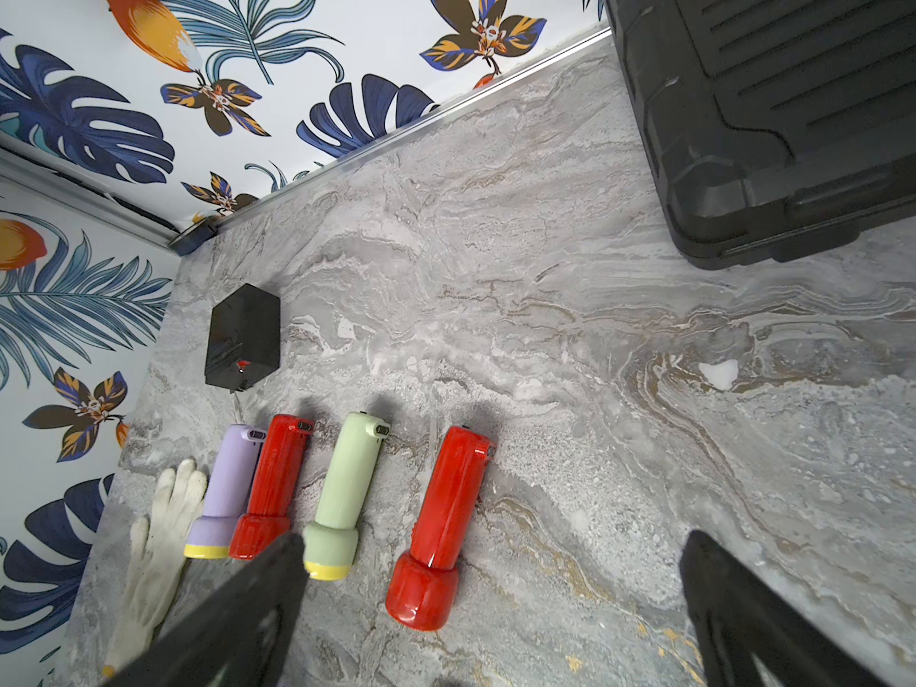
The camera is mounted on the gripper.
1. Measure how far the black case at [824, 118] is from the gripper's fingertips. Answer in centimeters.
23.3cm
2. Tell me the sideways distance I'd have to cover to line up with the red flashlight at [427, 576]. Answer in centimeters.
left by 4.7cm
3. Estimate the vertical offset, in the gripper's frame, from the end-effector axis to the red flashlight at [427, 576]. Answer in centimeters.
down by 15.9cm
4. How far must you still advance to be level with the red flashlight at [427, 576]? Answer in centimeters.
10.0cm
